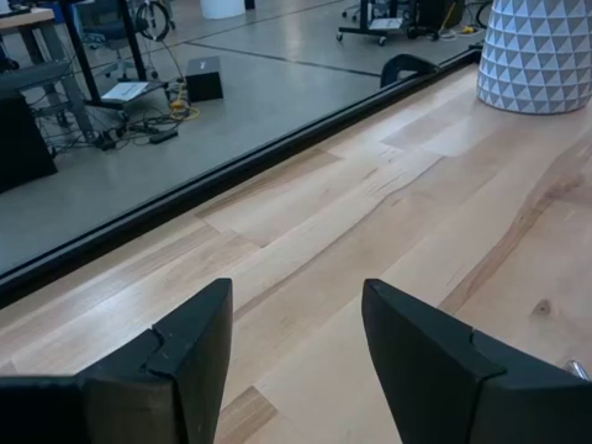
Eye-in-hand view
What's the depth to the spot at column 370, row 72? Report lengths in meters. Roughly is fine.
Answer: Roughly 3.40 meters
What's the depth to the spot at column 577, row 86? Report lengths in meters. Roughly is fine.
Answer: Roughly 0.48 meters
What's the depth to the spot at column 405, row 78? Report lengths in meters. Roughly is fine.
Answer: Roughly 0.61 meters
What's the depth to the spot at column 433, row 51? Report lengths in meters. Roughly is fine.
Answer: Roughly 3.63 meters
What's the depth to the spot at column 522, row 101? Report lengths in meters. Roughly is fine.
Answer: Roughly 0.50 meters
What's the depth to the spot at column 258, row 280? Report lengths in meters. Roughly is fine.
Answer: Roughly 0.30 meters
